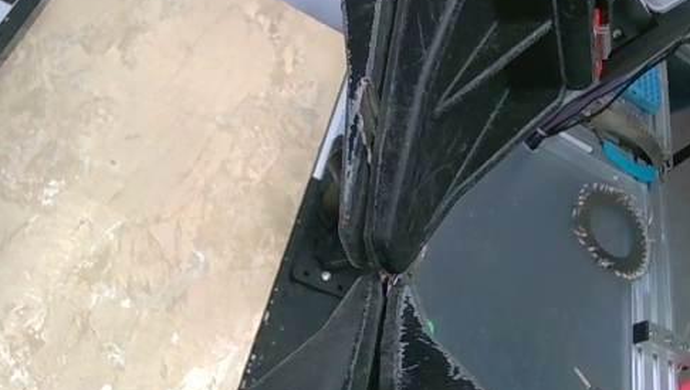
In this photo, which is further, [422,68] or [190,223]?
[190,223]

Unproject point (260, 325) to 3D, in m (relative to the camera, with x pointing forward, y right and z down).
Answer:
(0.630, -0.083, 0.131)

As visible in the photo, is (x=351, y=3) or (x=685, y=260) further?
(x=685, y=260)

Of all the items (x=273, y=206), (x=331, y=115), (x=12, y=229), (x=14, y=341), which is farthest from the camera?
(x=331, y=115)

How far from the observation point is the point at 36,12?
2.204ft

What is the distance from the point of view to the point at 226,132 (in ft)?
2.320

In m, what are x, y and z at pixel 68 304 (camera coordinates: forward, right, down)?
(0.570, -0.241, 0.096)

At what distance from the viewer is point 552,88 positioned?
0.168 meters

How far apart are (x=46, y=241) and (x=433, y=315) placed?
40.4 cm

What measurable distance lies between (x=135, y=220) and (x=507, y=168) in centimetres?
50.3

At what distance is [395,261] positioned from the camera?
0.441 feet

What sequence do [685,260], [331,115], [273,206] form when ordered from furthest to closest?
[685,260]
[331,115]
[273,206]

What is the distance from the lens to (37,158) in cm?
61.1

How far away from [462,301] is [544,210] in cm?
22.0

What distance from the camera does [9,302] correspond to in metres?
0.551

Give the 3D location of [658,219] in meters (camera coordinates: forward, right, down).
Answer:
(0.963, 0.523, 0.040)

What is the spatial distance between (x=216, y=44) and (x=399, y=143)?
2.181 feet

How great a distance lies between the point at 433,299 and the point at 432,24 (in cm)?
61.3

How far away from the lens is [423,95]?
5.22 inches

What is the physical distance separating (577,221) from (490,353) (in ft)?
0.895

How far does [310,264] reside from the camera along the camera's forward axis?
2.198ft

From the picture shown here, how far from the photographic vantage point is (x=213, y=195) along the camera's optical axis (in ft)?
2.192

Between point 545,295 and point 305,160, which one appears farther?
point 545,295
